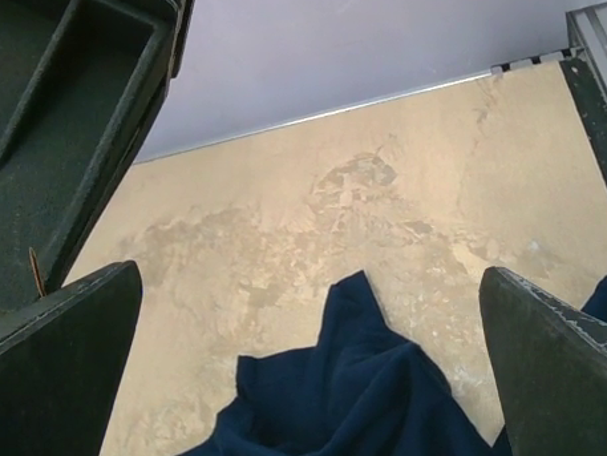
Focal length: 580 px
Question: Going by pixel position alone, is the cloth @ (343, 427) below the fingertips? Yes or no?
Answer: Yes.

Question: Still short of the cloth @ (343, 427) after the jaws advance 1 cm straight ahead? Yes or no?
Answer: Yes.

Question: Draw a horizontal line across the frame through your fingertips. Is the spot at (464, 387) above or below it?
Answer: Below.

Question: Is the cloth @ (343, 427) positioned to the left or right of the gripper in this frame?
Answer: Right.

